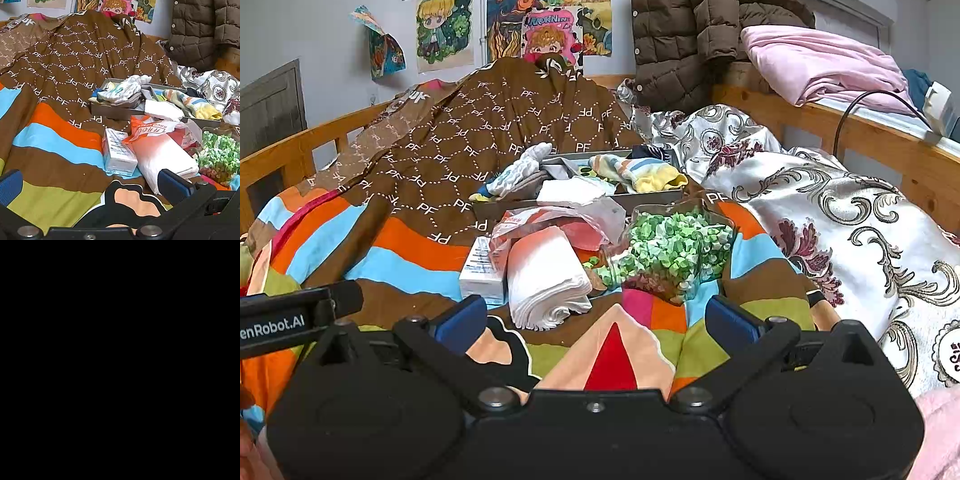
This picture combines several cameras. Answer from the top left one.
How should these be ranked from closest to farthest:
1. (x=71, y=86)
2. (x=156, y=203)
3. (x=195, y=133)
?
(x=156, y=203) → (x=195, y=133) → (x=71, y=86)

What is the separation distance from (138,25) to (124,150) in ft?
3.876

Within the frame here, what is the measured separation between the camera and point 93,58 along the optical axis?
778 millimetres

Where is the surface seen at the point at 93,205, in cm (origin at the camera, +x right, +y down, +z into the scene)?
(-3.4, 11.6, 26.5)

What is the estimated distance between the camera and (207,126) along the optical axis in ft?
1.573

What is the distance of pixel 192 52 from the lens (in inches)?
42.34

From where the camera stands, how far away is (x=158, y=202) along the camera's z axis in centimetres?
32.1

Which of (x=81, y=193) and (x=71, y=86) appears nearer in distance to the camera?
(x=81, y=193)

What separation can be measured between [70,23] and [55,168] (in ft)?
2.656

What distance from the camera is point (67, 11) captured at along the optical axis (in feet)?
3.984

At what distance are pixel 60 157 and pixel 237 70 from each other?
2.841ft

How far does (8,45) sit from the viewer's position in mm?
666

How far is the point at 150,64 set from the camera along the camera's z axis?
847 mm

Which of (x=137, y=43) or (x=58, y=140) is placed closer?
(x=58, y=140)

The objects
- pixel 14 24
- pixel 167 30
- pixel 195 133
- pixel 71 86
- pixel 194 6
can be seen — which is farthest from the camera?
pixel 167 30

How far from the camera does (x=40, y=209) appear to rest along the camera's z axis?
239 mm

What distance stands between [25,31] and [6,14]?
2.012 ft

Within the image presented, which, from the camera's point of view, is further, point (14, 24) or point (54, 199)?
point (14, 24)

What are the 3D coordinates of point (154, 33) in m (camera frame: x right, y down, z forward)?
(0.260, -0.602, 1.379)

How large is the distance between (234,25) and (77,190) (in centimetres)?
101.4

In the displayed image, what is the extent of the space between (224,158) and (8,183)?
0.422 metres

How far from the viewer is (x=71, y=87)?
0.574 meters

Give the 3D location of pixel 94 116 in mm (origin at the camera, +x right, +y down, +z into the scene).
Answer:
(-67, -10, 549)
